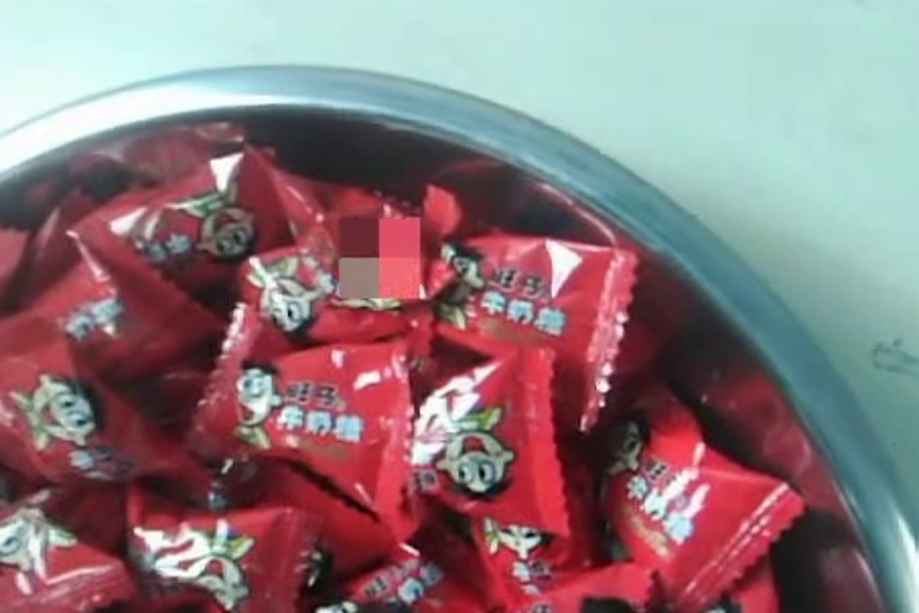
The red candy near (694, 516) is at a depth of 6.4 inches.
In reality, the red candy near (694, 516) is 1.2 inches wide.
